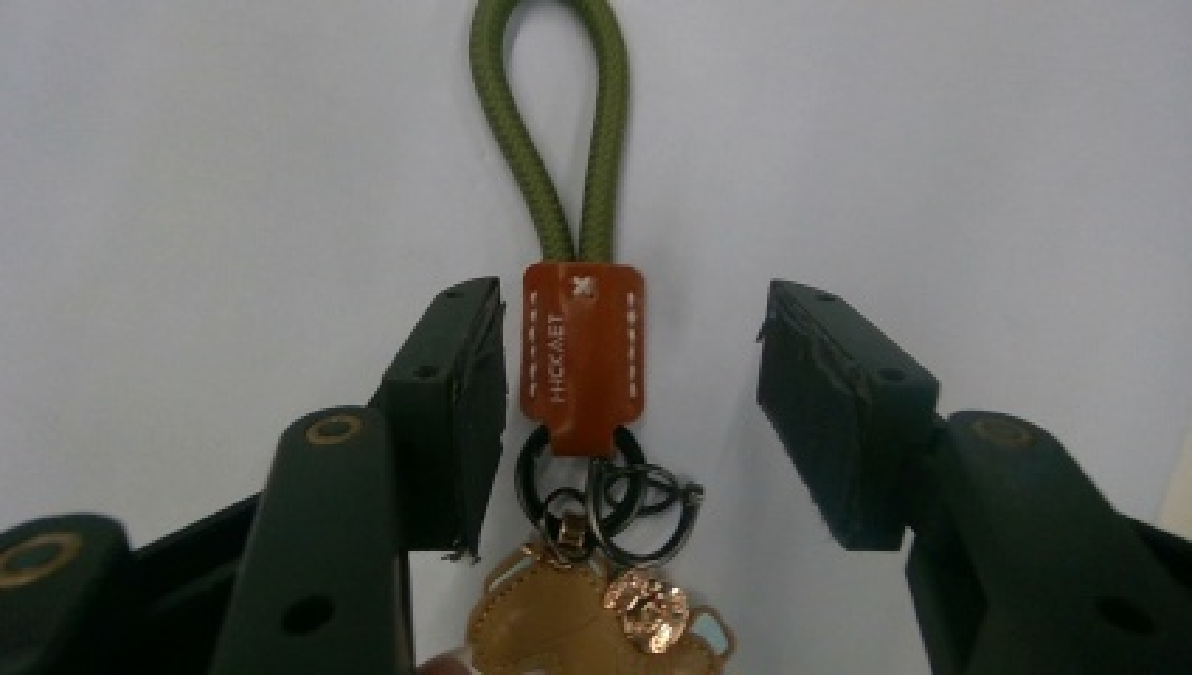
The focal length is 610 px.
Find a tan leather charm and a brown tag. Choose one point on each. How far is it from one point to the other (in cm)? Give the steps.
Tan leather charm: pixel (543, 625), depth ≈ 12.8 cm
Brown tag: pixel (586, 296), depth ≈ 12.3 cm
Difference across the image ≈ 7.0 cm
Depth difference = 12.8 − 12.3 = 0.5 cm
Total distance = √(difference across the image² + depth difference²) = √(7.0² + 0.5²) = 7.0 cm
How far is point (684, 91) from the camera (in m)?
0.13
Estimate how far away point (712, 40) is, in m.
0.13
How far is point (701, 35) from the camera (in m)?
0.13
